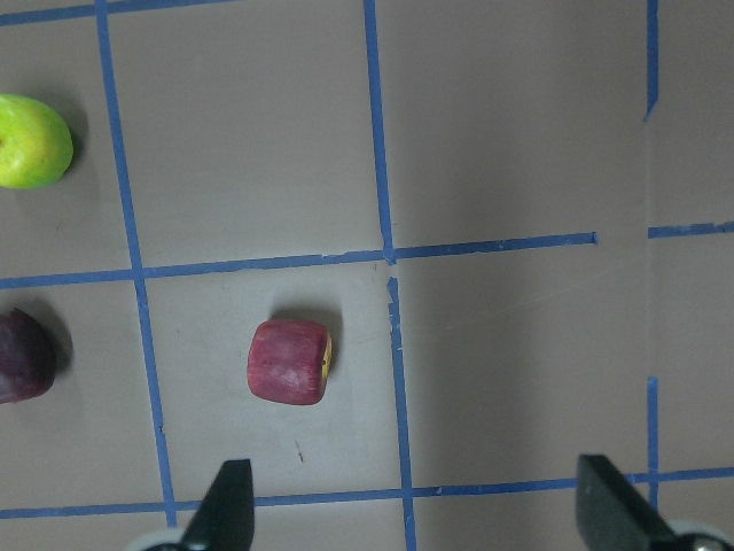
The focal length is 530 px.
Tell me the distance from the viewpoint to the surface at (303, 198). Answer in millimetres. 491
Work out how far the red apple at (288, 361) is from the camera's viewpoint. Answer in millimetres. 444
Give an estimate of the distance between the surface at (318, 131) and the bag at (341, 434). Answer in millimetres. no bag in this image
